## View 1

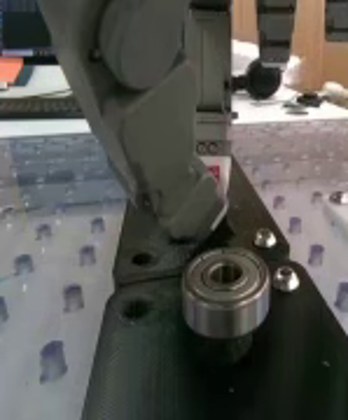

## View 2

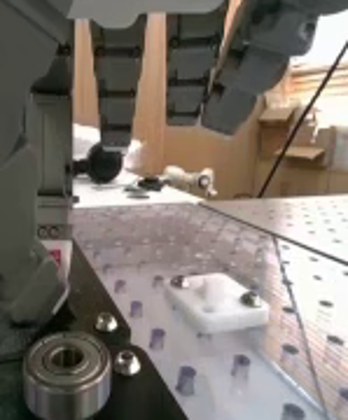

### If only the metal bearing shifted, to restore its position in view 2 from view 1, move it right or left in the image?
left

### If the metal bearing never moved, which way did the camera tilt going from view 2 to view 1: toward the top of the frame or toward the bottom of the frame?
toward the bottom of the frame

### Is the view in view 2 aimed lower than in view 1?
no

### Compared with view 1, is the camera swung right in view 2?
yes

